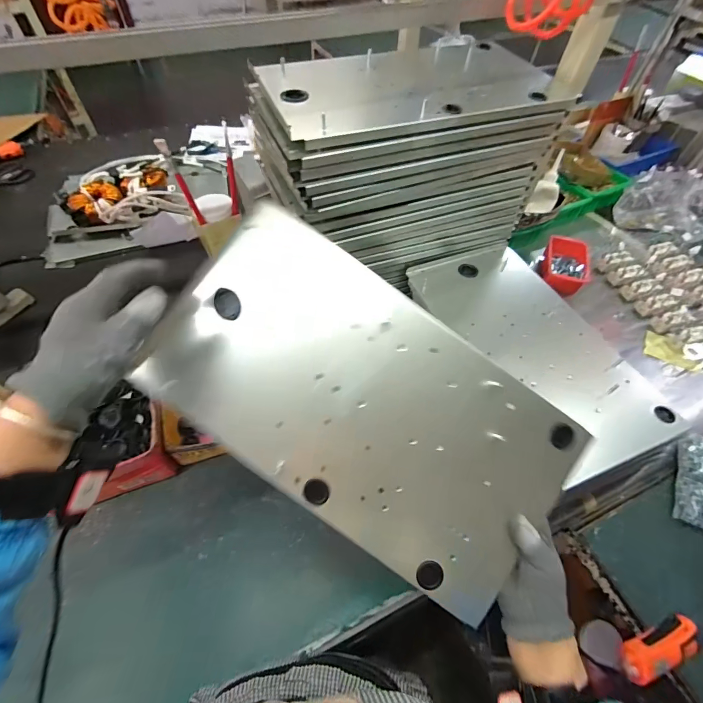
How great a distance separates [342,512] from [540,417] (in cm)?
25.1

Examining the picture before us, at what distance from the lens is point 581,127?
4.463 feet

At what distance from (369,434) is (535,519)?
0.693ft

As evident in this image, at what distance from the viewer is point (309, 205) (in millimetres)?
542

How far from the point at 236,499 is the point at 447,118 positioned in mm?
689

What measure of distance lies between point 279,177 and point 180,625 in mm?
708

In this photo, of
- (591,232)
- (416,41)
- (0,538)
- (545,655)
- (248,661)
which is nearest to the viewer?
(0,538)

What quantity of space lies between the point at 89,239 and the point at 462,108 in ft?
3.123

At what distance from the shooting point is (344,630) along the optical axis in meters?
0.510

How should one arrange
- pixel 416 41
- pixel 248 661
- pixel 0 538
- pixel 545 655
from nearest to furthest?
pixel 0 538
pixel 545 655
pixel 248 661
pixel 416 41

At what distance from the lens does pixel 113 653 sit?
1.636 feet

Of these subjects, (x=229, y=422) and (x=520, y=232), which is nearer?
(x=229, y=422)

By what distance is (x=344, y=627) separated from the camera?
1.679 feet

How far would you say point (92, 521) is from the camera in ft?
1.939

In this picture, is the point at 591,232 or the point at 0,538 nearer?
the point at 0,538

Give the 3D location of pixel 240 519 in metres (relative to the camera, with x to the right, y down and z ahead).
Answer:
(-0.183, 0.275, 0.597)

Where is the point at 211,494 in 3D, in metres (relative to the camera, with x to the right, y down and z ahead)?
(-0.238, 0.243, 0.617)

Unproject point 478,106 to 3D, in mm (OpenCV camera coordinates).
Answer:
(195, -375, 556)

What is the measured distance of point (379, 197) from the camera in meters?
0.622

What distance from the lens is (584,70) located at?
59.7cm

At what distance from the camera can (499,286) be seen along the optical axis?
0.771 m

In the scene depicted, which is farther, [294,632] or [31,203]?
[31,203]

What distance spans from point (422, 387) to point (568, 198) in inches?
40.65
